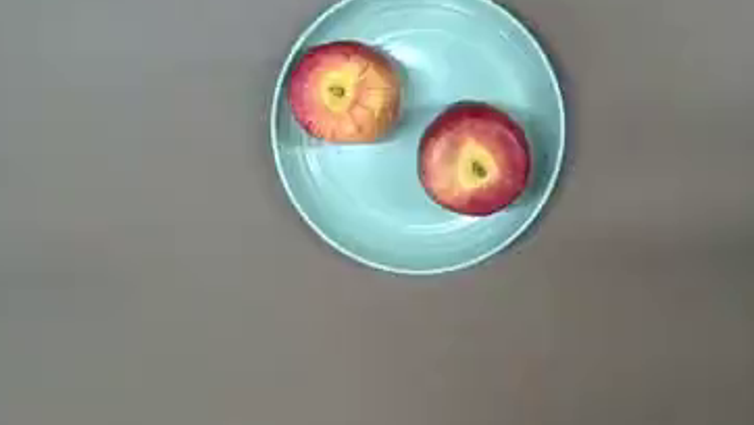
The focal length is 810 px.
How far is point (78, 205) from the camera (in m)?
0.59
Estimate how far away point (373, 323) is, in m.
0.60
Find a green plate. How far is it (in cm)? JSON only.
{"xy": [459, 46], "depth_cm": 55.8}
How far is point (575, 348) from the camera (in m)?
0.60
